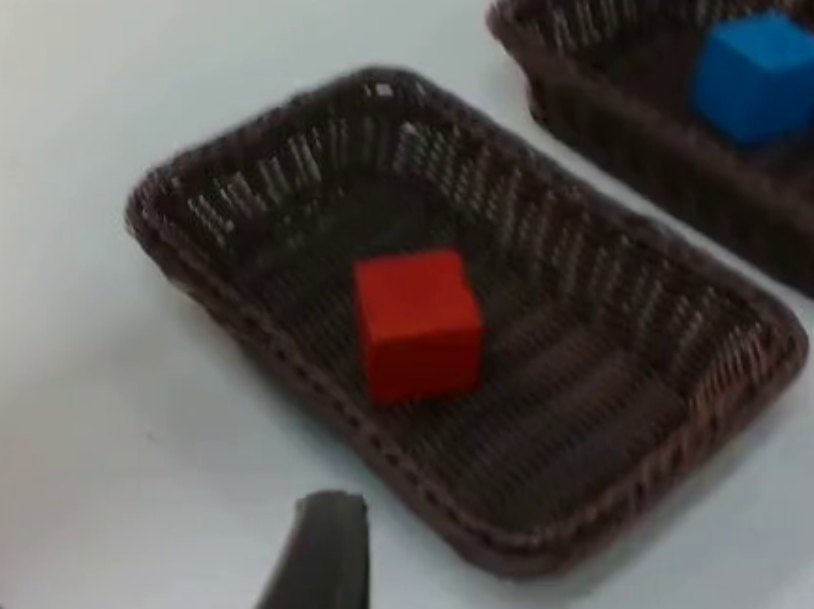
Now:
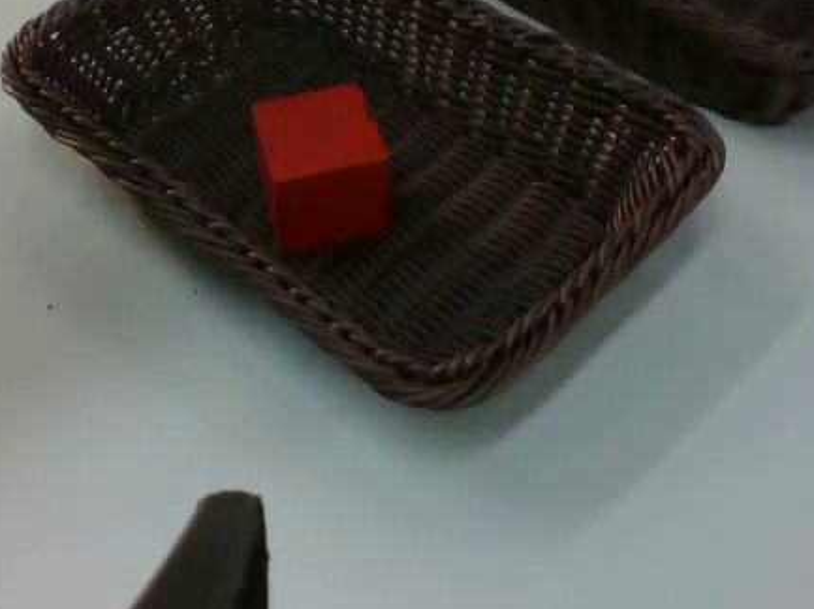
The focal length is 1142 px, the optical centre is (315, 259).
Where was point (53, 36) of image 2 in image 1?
[175, 182]
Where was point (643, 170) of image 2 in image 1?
[728, 353]
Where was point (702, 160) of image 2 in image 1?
[786, 352]
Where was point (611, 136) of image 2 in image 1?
[698, 316]
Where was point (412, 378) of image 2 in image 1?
[494, 547]
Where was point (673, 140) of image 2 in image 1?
[759, 328]
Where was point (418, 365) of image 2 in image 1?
[500, 535]
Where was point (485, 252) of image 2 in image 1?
[569, 419]
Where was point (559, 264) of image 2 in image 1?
[640, 437]
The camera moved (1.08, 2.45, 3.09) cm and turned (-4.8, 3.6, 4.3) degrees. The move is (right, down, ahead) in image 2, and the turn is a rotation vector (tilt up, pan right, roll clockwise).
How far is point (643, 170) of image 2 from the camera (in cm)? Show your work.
Match in image 1: (728, 353)
Lens distortion: small
Corrected for the turn = (728, 353) rotated by (4.8, -3.6, -4.3) degrees = (650, 228)
Parallax in y = 228 - 170 = 58 px
Pixels from centre = 228 - 259 = -31 px
Depth = (focal length × move down - pixels from centre × move ahead) / parallax = (1142 × 2.45 - (-31) × 3.09) / 58 = (2797.9 - (-95.79)) / 58 = 2893.69 / 58 = 49.9 cm
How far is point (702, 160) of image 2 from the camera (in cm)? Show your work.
Match in image 1: (786, 352)
Lens distortion: small
Corrected for the turn = (786, 352) rotated by (4.8, -3.6, -4.3) degrees = (705, 223)
Parallax in y = 223 - 160 = 63 px
Pixels from centre = 223 - 259 = -36 px
Depth = (focal length × move down - pixels from centre × move ahead) / parallax = (1142 × 2.45 - (-36) × 3.09) / 63 = (2797.9 - (-111.24)) / 63 = 2909.14 / 63 = 46.2 cm
